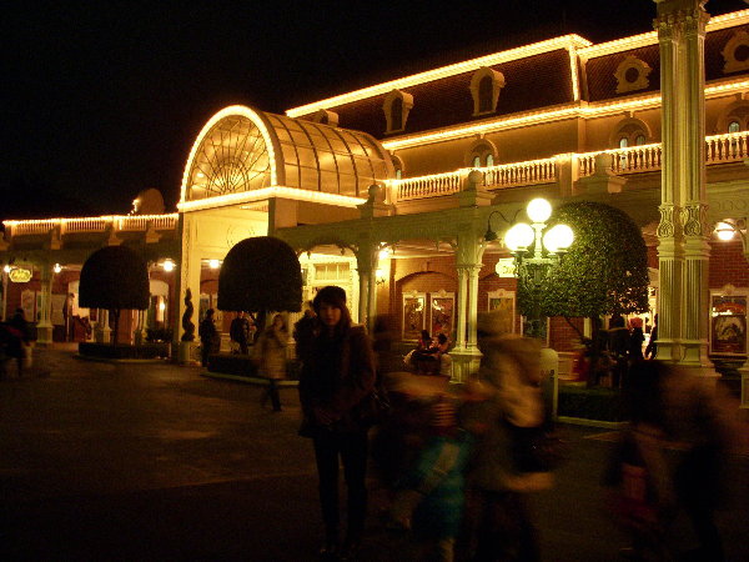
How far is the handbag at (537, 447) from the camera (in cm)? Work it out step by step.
Edges: (510, 447), (563, 447)
True span ≈ 29.9 cm
Span in pixels = 563 − 510 = 53 px
Focal length ≈ 820 px
Depth = focal length × true span / span in pixels = 820 × 29.9 / 53 = 462.6 cm
